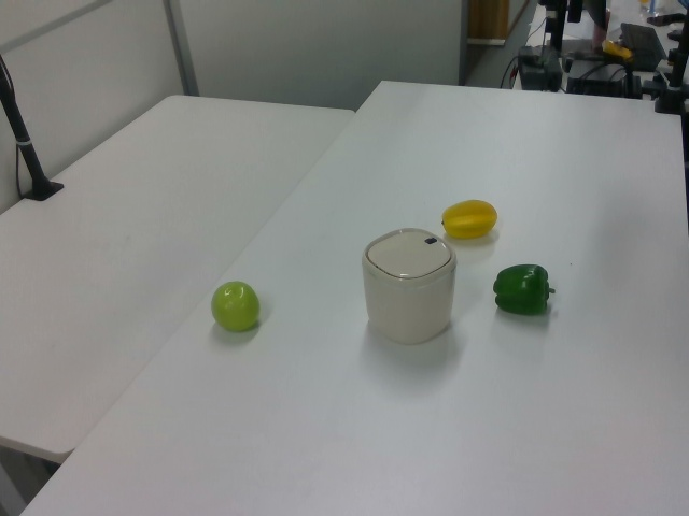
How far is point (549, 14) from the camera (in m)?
1.058
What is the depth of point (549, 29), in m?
1.068
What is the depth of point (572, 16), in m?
1.133
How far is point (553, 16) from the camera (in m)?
1.054
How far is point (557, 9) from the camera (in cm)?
104.7
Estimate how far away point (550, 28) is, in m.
1.065
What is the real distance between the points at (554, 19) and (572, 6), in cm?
9.4
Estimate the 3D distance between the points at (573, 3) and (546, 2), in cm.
11.9
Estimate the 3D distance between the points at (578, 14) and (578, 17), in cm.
0.5
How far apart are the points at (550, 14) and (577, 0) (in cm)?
9.4
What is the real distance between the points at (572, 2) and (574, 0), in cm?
0.5
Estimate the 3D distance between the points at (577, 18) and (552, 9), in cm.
10.9
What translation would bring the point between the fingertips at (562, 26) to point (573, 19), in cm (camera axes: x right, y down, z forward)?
2.7, -2.0, 2.6
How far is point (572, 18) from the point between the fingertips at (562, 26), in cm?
4.3
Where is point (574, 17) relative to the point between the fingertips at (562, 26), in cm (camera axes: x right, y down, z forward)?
2.8, -2.3, 2.4
